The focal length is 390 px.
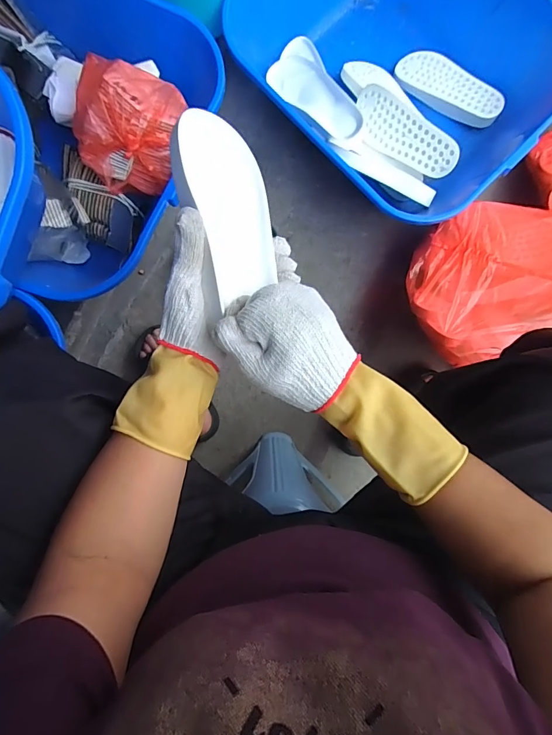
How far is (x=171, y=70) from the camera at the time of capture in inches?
26.25

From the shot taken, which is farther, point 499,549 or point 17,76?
point 17,76

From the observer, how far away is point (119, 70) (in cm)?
60.9

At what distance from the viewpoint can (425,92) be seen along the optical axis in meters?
0.884

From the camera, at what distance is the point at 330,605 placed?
0.754ft

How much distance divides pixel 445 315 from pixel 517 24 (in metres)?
0.629

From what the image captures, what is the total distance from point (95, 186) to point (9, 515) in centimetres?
56.2

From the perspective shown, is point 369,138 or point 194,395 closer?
point 194,395

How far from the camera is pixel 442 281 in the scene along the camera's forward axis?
28.13 inches

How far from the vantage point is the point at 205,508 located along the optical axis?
17.08 inches

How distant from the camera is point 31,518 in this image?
1.145ft

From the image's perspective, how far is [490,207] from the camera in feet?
2.477

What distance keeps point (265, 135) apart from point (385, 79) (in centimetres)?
28.3

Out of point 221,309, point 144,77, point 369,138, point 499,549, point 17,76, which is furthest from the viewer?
point 369,138

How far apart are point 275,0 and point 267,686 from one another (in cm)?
107.7

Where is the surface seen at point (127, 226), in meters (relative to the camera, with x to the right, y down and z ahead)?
(-0.271, -0.257, 0.715)

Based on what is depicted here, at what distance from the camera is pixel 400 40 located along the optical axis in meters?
0.891

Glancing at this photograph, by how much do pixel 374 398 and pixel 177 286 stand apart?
0.215m

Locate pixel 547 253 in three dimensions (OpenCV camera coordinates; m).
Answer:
(0.490, -0.205, 0.706)

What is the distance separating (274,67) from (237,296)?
73.1cm

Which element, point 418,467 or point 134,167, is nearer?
point 418,467

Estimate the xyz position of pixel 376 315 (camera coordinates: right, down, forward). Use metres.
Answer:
(0.220, -0.114, 0.852)

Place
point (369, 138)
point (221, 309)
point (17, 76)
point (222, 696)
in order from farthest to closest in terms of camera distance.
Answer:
point (369, 138)
point (17, 76)
point (221, 309)
point (222, 696)
